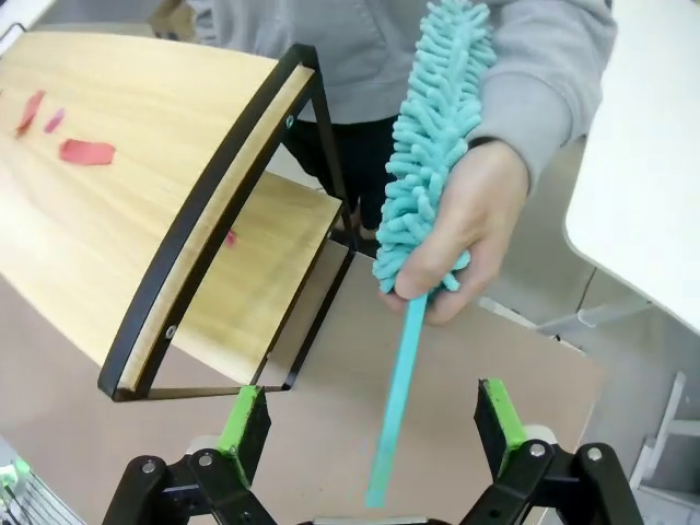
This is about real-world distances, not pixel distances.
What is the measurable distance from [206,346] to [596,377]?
0.504 metres

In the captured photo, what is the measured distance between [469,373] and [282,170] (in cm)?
119.4

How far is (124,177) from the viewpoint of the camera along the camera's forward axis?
0.197m

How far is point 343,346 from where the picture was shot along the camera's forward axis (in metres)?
0.503

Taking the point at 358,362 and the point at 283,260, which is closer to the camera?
the point at 283,260

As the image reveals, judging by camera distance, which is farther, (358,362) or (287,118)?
(358,362)

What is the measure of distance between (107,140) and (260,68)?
10.6 cm

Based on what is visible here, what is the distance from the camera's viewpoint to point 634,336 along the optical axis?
1.294 metres

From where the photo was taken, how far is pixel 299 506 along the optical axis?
45.3cm

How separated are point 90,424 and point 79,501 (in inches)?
5.81

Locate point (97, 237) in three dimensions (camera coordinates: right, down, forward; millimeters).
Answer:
(-138, -19, 188)

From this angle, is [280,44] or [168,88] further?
[280,44]

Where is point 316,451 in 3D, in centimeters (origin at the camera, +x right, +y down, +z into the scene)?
(-4.0, 23.1, 47.2)

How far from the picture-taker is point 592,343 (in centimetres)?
130.6

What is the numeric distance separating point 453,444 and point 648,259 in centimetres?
43.0

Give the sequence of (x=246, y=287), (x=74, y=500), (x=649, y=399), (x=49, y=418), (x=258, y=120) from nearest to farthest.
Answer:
(x=258, y=120)
(x=246, y=287)
(x=74, y=500)
(x=49, y=418)
(x=649, y=399)

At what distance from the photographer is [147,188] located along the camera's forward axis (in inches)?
7.60

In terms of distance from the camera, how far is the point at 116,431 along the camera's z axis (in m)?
0.492

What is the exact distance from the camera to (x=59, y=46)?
25.0cm

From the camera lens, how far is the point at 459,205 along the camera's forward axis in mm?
207

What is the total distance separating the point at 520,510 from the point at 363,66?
1.664 feet

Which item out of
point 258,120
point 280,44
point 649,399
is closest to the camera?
point 258,120

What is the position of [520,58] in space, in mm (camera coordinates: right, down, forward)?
(134, -166, 257)
